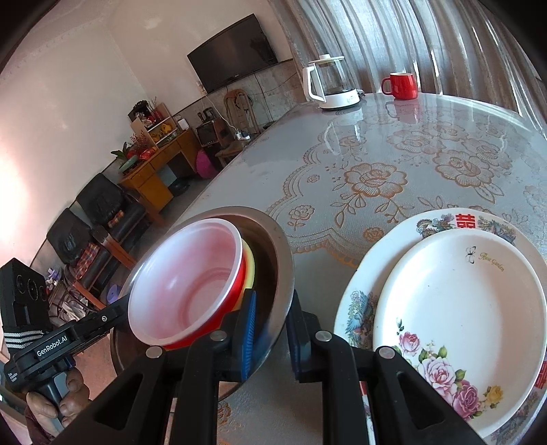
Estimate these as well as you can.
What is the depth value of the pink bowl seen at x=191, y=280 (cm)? 17.9
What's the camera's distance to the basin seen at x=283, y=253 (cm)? 12.6
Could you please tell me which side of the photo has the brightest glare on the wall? The left side
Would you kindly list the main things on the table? Nested bowls, flowered dishes, red mug, kettle
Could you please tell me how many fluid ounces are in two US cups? Two US cups equal 16 US fluid ounces.
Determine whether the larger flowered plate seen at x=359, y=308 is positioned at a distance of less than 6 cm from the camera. No
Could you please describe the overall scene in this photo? A table with a floral-patterned covering holds nested bowls, flowered white dishes, a red mug and a white and clear jug-like appliance. Black gripper fingers reach in from the bottom edge, and a hand is visible at the lower left. Behind the table is a room with dark chairs, a wooden desk and a wall-mounted screen.
